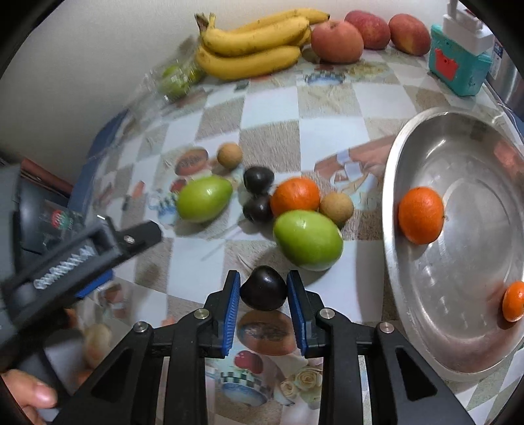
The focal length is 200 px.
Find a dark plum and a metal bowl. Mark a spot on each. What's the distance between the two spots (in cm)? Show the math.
Dark plum: pixel (264, 288), depth ~ 11.1 cm
Metal bowl: pixel (393, 183), depth ~ 10.9 cm
Gap across the image ~ 10.6 cm
Depth gap = 11.1 - 10.9 = 0.2 cm
Straight-line distance = sqrt(gap across the image**2 + depth gap**2) = sqrt(10.6**2 + 0.2**2) = 10.6 cm
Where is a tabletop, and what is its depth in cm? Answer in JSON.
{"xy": [272, 105], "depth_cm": 20.1}
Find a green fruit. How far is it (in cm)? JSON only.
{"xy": [308, 240], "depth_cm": 10.7}
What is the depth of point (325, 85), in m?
0.185
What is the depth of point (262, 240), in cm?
16.6
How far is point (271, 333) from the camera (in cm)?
14.2
